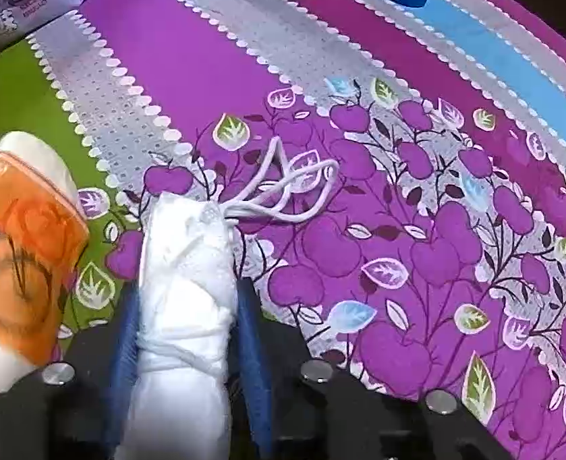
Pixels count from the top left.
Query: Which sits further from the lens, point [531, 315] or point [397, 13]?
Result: point [397, 13]
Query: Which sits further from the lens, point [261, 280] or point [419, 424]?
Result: point [261, 280]
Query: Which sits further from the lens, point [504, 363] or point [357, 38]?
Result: point [357, 38]
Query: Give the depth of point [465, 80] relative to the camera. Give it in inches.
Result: 8.7
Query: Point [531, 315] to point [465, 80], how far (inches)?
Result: 5.6
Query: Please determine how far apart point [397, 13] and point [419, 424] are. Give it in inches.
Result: 10.3
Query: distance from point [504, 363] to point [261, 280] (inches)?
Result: 3.9
